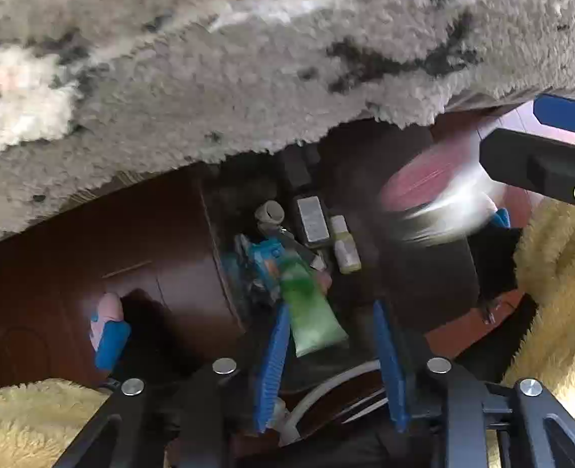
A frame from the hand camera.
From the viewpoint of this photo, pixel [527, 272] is 28.2 cm away.
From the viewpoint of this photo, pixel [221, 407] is 6.5 cm away.
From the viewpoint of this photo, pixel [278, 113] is 14.8 cm away.
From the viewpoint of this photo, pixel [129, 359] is 30.2 cm away.
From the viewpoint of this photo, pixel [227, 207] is 42.1 cm away.
